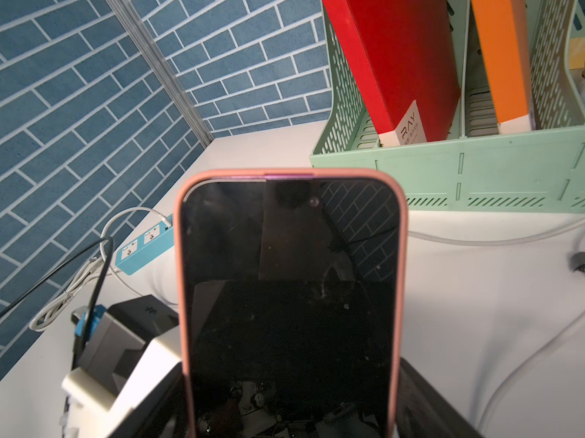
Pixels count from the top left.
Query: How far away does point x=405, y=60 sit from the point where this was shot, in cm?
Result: about 28.4 centimeters
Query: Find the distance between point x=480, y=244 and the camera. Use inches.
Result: about 10.3 inches
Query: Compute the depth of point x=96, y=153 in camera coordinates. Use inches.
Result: about 22.3 inches
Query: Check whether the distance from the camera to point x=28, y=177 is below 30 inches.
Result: yes
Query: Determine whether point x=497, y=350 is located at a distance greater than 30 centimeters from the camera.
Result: no
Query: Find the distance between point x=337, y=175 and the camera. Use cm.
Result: about 7.9 centimeters
